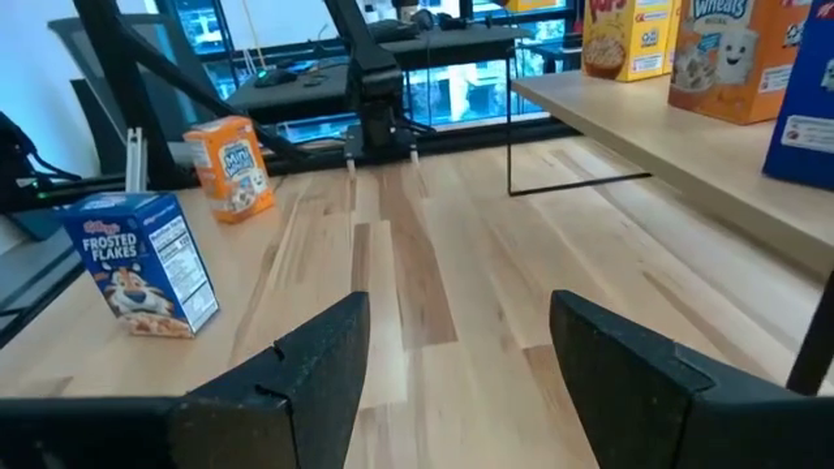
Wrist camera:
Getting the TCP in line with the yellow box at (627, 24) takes 174 millimetres right and 101 millimetres up.
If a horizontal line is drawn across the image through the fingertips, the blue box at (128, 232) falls above it.
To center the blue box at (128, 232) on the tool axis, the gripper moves 237 millimetres left and 55 millimetres down.
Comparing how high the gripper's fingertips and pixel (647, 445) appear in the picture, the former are higher.
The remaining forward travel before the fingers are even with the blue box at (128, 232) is 202 millimetres.
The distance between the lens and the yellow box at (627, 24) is 386 millimetres.
